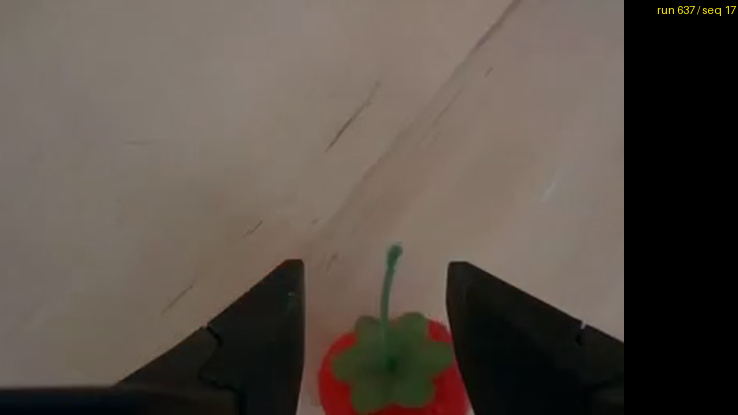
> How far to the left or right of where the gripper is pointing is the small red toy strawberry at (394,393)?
right: 0.5 cm
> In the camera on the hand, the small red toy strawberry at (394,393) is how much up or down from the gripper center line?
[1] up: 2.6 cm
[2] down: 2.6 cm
[2]
